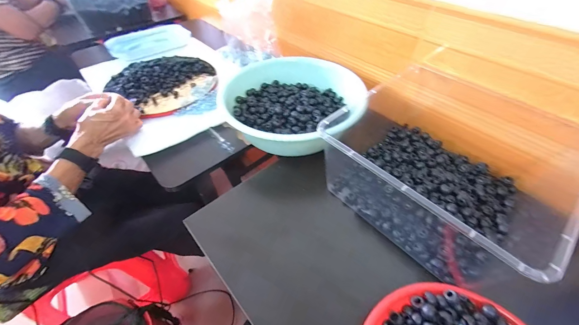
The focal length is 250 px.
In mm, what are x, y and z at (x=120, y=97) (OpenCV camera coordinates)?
(-354, -137, 526)

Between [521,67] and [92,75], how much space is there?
3.427ft

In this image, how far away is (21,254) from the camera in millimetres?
386

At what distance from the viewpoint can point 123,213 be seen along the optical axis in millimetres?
697

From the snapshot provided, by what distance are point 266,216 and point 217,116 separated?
11.22 inches

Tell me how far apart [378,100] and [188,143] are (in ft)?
1.431

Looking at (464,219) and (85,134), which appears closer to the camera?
(464,219)

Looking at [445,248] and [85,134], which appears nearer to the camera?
[445,248]

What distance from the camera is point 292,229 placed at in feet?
1.427

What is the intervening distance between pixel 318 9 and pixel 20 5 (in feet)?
4.325

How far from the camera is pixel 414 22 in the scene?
0.464m

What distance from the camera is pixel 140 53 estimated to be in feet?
2.705

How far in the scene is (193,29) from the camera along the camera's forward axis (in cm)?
108.5

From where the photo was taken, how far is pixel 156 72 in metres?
0.689

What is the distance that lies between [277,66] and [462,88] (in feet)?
1.304

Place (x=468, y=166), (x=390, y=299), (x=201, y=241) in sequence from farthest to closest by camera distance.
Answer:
(x=468, y=166)
(x=201, y=241)
(x=390, y=299)

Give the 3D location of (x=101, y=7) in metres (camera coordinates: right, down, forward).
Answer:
(-0.751, -0.620, 1.002)

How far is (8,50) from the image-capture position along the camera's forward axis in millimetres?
981

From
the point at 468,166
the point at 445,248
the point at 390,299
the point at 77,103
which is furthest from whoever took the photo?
the point at 77,103

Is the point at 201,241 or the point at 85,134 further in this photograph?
the point at 85,134

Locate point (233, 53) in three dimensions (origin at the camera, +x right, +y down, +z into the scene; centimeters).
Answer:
(-17.3, -33.8, 77.6)

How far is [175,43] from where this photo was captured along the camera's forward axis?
2.860 ft

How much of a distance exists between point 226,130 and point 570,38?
598mm
